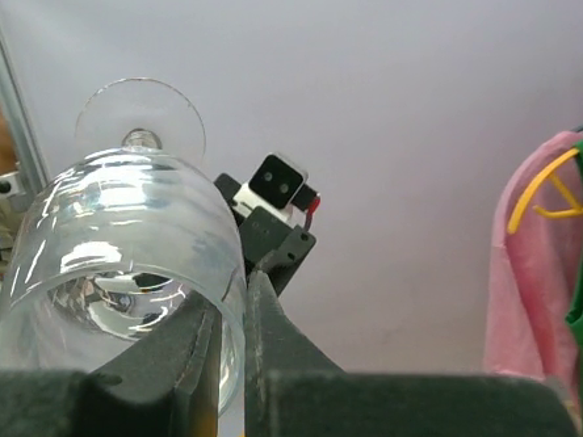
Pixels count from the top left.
Which is further into the scene, the surface at (x=369, y=91) or the surface at (x=286, y=239)?
Answer:
the surface at (x=369, y=91)
i need the depth for the surface at (x=502, y=260)
Report lengths in inches. A rough figure will do.
Answer:
24 inches
Quick one: the surface at (x=563, y=104) or the surface at (x=120, y=126), which is farther out from the camera?
Answer:
the surface at (x=563, y=104)
How far does the surface at (x=465, y=298) lie from the point of view of this shot, in inches? A rough figure will do.
Answer:
33 inches
Has the surface at (x=343, y=242) got more than 41 inches of space between it and the camera?
Answer:
no
